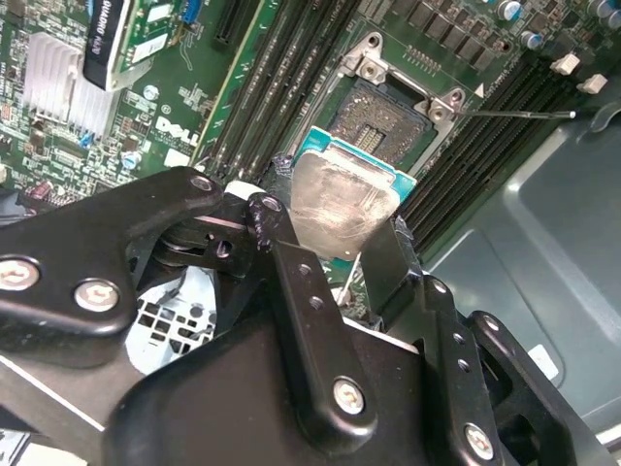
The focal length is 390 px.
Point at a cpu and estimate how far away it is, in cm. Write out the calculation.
Location: (340, 206)
Edge pixels: (291, 176), (379, 224)
Size in the image = sqrt((379 - 291)**2 + (224 - 176)**2) = 100 px
True size ~ 3.9 cm
Depth = focal length * true size / size in the image = 390 * 3.9 / 100 = 15.2 cm
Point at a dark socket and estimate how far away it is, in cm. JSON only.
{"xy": [388, 120], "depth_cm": 21.8}
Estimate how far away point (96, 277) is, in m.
0.063
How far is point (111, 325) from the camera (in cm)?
5.8
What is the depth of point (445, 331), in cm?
9.4
